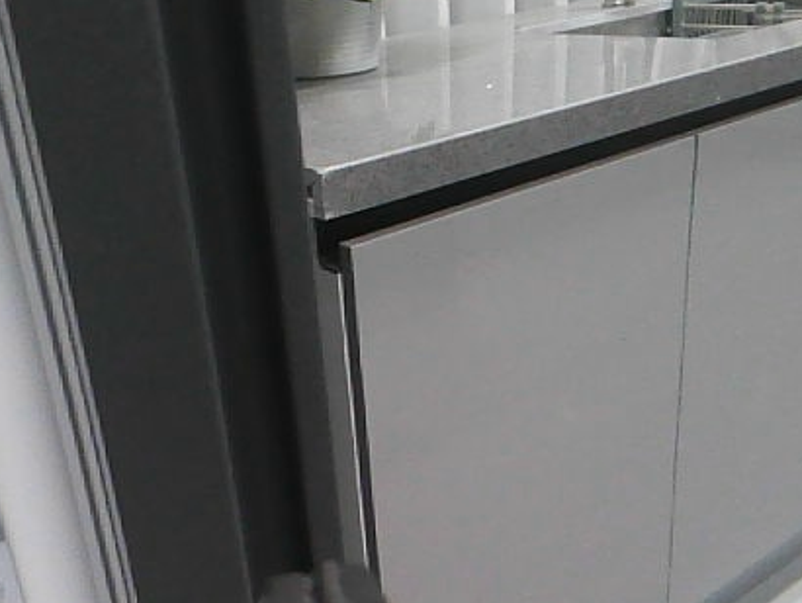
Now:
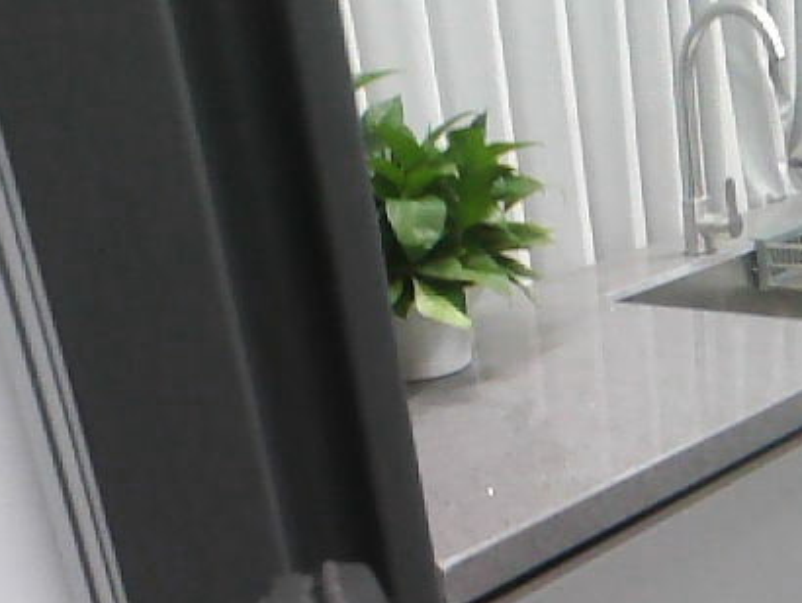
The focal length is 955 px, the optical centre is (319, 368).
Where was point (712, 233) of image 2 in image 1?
out of view
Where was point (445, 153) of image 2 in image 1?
out of view
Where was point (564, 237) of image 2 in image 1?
out of view
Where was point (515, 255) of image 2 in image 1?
out of view
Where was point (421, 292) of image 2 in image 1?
out of view
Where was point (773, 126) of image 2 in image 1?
out of view
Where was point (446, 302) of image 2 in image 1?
out of view
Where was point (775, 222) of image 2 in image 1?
out of view
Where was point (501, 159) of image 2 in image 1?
out of view
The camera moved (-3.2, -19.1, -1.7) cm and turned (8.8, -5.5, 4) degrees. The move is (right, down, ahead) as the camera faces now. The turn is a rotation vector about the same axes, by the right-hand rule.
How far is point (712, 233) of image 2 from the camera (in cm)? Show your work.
In image 1: out of view, so can't triangulate
Estimated depth: about 158.7 cm
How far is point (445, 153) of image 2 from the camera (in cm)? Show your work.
In image 1: out of view, so can't triangulate
Estimated depth: about 116.0 cm
